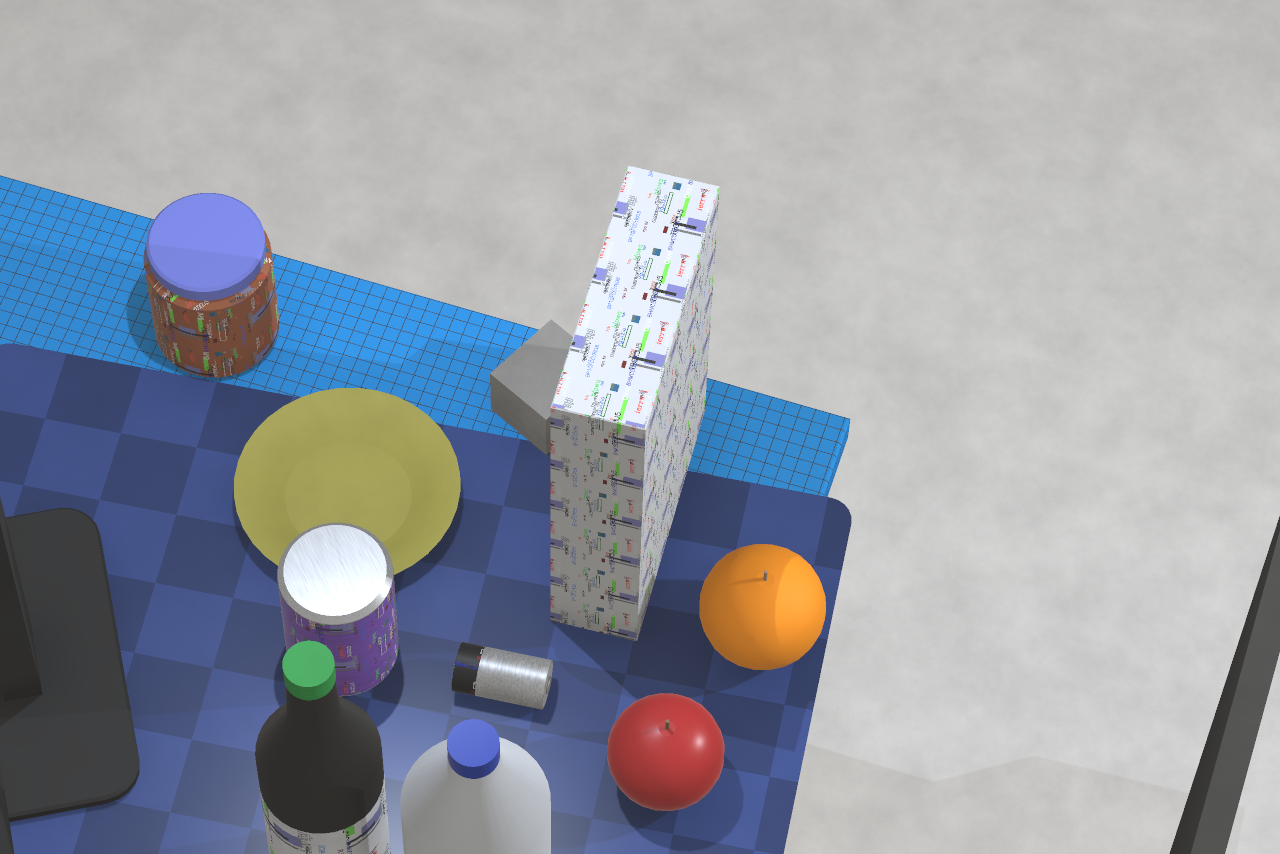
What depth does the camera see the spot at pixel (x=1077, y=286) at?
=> 12 feet.
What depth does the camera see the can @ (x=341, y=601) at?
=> 8 feet.
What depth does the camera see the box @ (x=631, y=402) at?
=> 8 feet.
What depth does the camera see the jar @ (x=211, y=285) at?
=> 9 feet.
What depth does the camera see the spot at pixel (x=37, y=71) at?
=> 13 feet.
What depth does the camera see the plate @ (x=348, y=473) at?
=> 9 feet.
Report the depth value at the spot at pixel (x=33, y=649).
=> 8 feet.
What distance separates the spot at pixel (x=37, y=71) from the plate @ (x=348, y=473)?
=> 4 feet.
